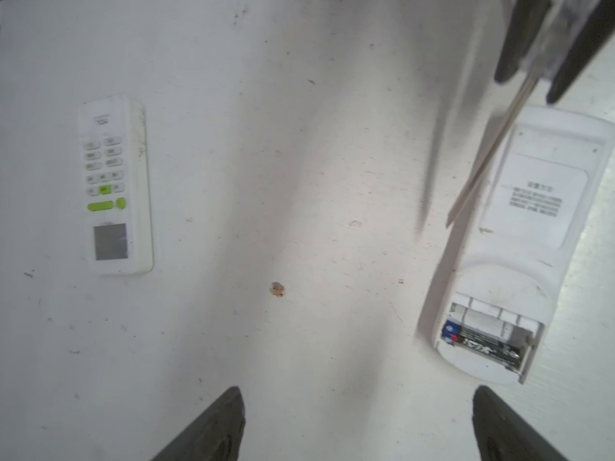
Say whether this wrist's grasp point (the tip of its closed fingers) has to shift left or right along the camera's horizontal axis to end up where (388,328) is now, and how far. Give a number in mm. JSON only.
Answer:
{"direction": "right", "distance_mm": 41}

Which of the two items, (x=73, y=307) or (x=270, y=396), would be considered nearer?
(x=270, y=396)

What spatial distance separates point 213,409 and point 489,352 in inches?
5.71

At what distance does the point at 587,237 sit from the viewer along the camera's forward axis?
0.407 ft

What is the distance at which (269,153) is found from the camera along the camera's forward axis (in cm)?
20.6

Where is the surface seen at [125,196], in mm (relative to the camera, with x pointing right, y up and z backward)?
(-154, 26, -255)

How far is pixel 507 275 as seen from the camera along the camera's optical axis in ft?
0.417

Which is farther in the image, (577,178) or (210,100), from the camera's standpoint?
(210,100)

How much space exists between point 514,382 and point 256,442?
19.2 centimetres

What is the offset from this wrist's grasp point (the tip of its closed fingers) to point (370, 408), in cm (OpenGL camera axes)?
(2.9, -5.9, -8.0)

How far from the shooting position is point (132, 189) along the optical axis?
254 mm

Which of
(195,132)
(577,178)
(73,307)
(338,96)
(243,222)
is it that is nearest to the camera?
(577,178)

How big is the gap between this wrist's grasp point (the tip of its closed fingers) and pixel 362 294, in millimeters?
89

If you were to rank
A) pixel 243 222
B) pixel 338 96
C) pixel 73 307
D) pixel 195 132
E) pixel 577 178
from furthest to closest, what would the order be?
1. pixel 73 307
2. pixel 195 132
3. pixel 243 222
4. pixel 338 96
5. pixel 577 178

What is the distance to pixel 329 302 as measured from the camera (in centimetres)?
18.3

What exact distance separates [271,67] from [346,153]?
0.087 metres

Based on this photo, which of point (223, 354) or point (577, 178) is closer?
point (577, 178)

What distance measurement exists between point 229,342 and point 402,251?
15.4 centimetres

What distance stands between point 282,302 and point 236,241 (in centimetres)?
5.9

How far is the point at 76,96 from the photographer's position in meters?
0.292

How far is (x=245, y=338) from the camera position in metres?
0.211

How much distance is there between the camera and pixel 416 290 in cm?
15.9

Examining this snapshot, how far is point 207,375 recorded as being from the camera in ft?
0.739

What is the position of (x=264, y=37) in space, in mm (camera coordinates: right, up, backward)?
(-29, 134, -211)

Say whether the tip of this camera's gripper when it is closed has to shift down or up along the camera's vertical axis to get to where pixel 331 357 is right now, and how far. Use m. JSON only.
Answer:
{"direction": "down", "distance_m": 0.029}

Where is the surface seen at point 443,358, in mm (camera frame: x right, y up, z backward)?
(88, -78, -151)

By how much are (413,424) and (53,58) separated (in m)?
0.439
